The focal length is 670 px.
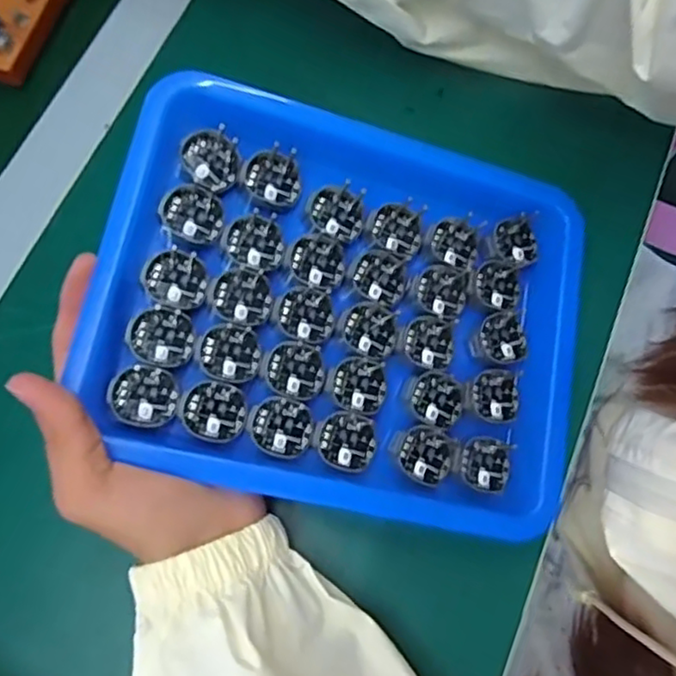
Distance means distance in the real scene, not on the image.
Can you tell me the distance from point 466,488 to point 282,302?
11.9 centimetres

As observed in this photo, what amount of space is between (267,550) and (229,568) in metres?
0.020

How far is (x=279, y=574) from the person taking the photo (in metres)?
0.274

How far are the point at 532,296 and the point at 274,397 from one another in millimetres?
140

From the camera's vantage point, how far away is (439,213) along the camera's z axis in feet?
1.118

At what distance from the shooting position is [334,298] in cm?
31.0

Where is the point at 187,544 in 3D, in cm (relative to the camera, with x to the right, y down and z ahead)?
(-5.9, 8.0, 25.9)

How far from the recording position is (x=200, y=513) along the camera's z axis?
26.5 cm

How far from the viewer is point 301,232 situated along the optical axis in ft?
1.028

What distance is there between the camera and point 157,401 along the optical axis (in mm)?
285

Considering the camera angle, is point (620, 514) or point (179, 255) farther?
point (179, 255)

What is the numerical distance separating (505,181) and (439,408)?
11.7 cm

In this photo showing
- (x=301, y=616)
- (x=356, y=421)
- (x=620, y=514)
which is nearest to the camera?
(x=620, y=514)

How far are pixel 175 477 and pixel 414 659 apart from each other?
0.129 metres

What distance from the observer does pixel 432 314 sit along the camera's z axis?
0.320 meters

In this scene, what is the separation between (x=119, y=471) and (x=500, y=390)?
0.177 meters

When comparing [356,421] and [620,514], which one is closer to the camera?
[620,514]

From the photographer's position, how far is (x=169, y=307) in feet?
0.959

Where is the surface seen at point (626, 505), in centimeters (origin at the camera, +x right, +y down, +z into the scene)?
(10.4, 6.0, 23.9)

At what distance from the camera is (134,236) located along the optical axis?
0.292 metres

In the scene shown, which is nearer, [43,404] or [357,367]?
[43,404]

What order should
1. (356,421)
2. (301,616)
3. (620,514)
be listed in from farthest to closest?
(356,421) → (301,616) → (620,514)

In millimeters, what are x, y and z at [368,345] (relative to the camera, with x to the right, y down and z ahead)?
(14, 3, 311)
